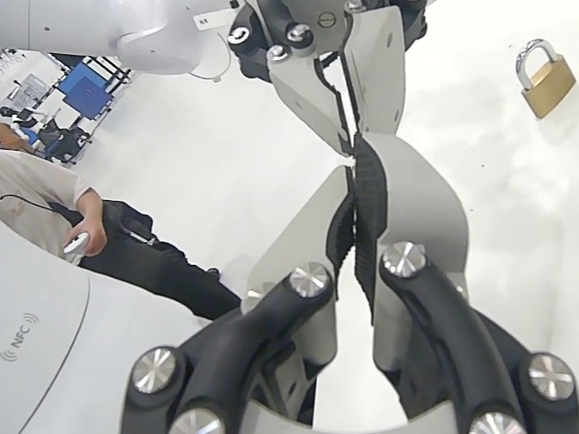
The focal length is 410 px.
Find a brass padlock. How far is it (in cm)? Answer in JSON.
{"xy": [553, 80], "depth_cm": 33.7}
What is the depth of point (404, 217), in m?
0.096
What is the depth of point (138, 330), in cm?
39.6
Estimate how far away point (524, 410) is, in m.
0.065
